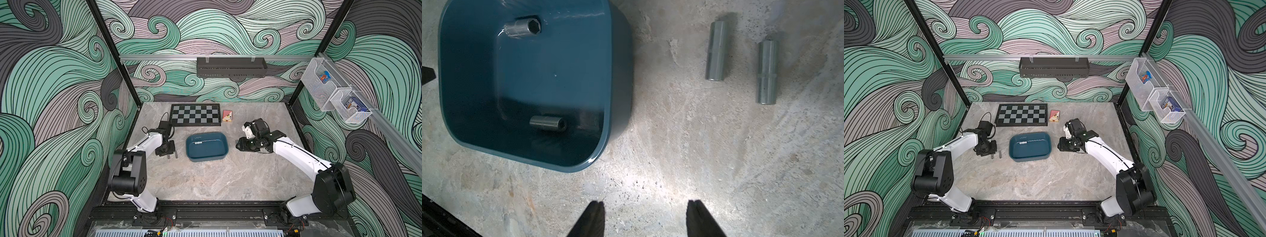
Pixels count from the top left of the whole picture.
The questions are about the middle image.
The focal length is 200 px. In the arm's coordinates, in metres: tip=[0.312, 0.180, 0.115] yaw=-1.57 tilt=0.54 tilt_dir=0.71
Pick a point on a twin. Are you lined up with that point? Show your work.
Twin: pixel (767, 71)
Spot straight below the gripper: (683, 145)
Gap right in the image ≈ 0.065 m
Gap up in the image ≈ 0.065 m
Image right, in the arm's axes = (cos(yaw), sin(yaw)) = (cos(-1.57), sin(-1.57)) = (0.001, -1.000)
Image up, in the arm's axes = (-sin(yaw), cos(yaw)) = (1.000, 0.001)
Move = gap right × image right + gap up × image up = 0.065 × (0.001, -1.000) + 0.065 × (1.000, 0.001) = (0.065, -0.065) m
New position = tip + move = (0.312, 0.180) + (0.065, -0.065) = (0.377, 0.115) m
Distance to move = √(0.065² + (-0.065)²) = 0.092 m
Lined up (within 0.02 m)? 0.092 ≥ 0.02, so no
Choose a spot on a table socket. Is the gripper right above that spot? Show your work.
Table socket: pixel (717, 53)
Spot straight below the gripper: (683, 145)
Gap right in the image ≈ 0.028 m
Gap up in the image ≈ 0.080 m
Image right, in the arm's axes = (cos(yaw), sin(yaw)) = (cos(-1.57), sin(-1.57)) = (0.001, -1.000)
Image up, in the arm's axes = (-sin(yaw), cos(yaw)) = (1.000, 0.001)
Move = gap right × image right + gap up × image up = 0.028 × (0.001, -1.000) + 0.080 × (1.000, 0.001) = (0.080, -0.028) m
New position = tip + move = (0.312, 0.180) + (0.080, -0.028) = (0.392, 0.152) m
Distance to move = √(0.080² + (-0.028)²) = 0.085 m
Lined up (within 0.02 m)? 0.085 ≥ 0.02, so no
